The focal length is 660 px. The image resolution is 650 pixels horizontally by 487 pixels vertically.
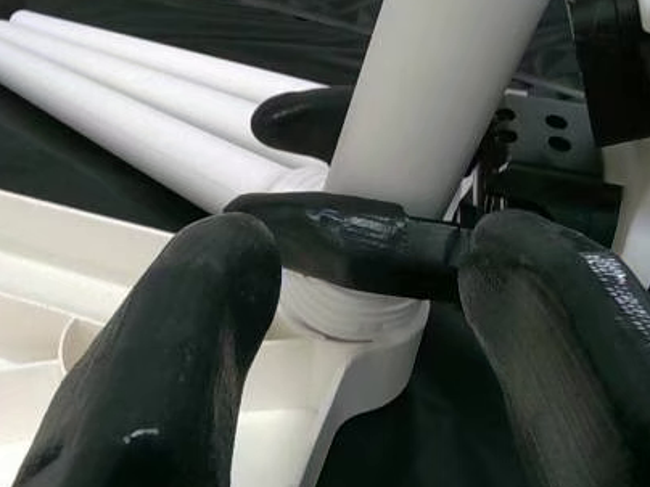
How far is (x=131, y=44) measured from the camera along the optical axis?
406 mm

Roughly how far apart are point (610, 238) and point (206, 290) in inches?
5.33

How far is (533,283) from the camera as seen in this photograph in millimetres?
78

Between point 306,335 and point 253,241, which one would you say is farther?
point 306,335

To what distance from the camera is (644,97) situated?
147 mm

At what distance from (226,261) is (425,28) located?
3.46 inches

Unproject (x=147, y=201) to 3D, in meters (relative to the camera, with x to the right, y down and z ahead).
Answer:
(-0.086, -0.021, 0.314)

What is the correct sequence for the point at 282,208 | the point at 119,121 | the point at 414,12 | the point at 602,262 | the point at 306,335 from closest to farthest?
the point at 602,262 → the point at 414,12 → the point at 282,208 → the point at 306,335 → the point at 119,121

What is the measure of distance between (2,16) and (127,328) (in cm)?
52.5

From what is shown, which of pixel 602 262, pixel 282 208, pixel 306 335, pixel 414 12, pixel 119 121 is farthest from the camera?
pixel 119 121

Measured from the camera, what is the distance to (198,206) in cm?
29.7

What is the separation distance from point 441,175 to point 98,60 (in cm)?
29.0

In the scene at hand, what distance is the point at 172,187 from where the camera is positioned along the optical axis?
0.301m

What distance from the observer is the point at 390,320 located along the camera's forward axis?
0.650 feet

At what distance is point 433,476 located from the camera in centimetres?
21.1

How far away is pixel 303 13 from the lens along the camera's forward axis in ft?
1.880

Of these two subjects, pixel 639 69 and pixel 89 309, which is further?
pixel 89 309

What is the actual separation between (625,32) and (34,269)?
220mm

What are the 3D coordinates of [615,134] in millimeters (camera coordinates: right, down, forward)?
(70, -27, 157)

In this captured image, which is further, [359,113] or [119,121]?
[119,121]

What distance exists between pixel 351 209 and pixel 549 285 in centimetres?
10.2

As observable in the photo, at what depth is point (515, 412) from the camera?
85mm

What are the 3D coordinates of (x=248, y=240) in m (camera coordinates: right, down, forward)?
(-0.010, -0.001, 0.088)
